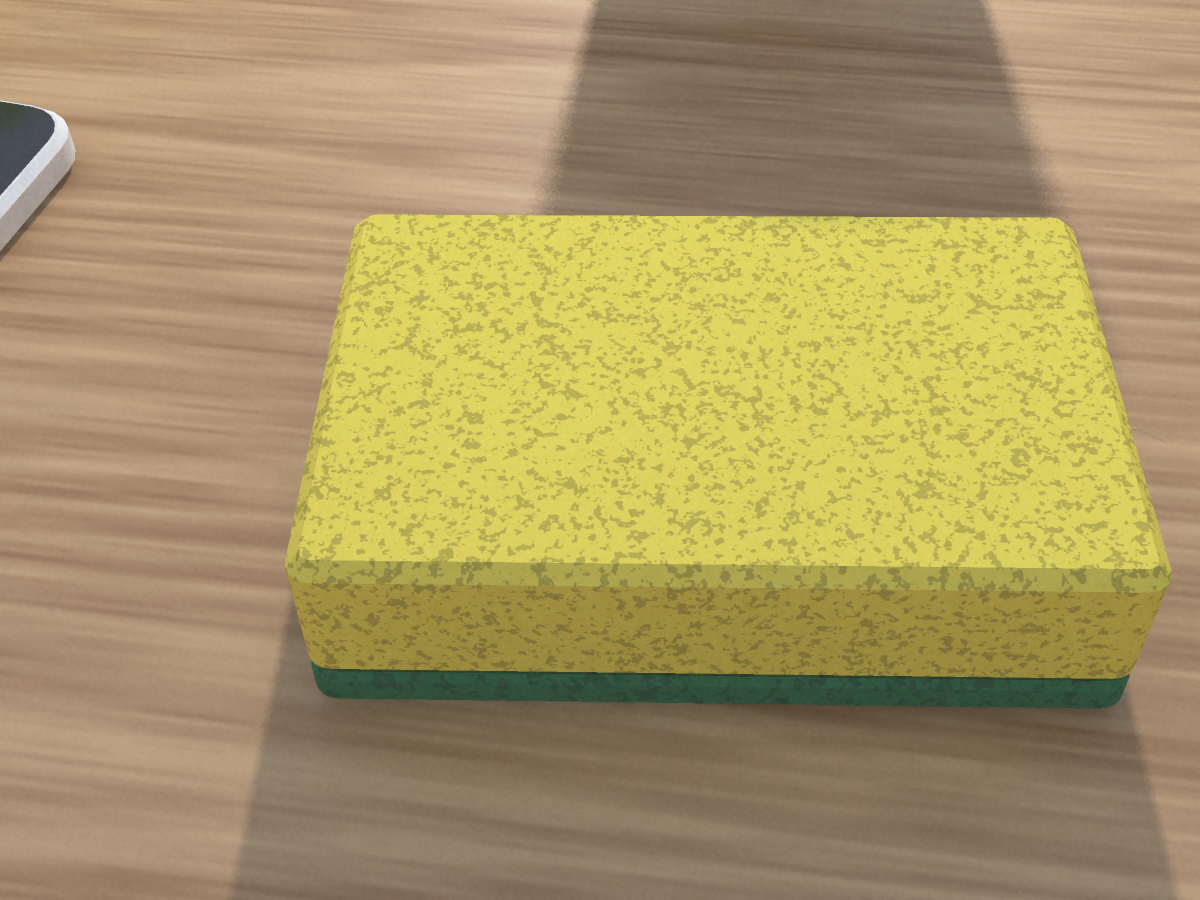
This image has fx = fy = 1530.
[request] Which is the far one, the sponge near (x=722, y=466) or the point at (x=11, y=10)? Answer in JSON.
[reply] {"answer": "point at (x=11, y=10)"}
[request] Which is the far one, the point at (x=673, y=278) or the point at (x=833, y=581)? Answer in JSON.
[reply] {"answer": "point at (x=673, y=278)"}
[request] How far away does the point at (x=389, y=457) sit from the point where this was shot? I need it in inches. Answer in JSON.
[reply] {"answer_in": 7.8}
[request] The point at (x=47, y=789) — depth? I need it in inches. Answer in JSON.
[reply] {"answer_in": 7.8}
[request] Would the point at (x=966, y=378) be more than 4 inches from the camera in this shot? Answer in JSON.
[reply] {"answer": true}
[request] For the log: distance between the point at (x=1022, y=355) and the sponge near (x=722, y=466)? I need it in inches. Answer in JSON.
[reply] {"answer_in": 1.8}
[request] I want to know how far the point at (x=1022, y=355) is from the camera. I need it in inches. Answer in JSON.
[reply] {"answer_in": 8.3}
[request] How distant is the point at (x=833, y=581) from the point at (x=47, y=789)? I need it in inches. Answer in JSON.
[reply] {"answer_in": 4.1}
